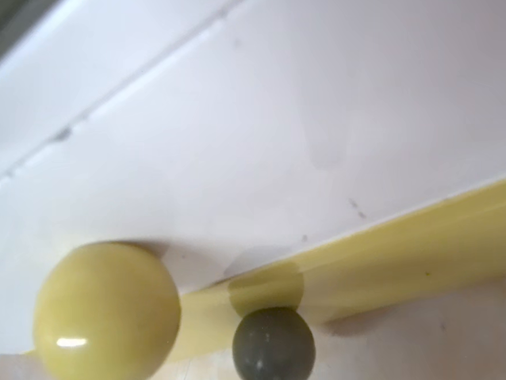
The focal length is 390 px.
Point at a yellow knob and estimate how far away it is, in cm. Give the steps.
Location: (107, 317)
Opposite edges: (34, 319), (179, 319)
Size in pixels = 179 - 34 = 145 px
Actual size ~ 2.9 cm
Distance = focal length * actual size / size in pixels = 390 * 2.9 / 145 = 7.8 cm
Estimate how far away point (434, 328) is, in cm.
14.1
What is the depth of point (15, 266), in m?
0.087
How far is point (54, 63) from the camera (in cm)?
4.6
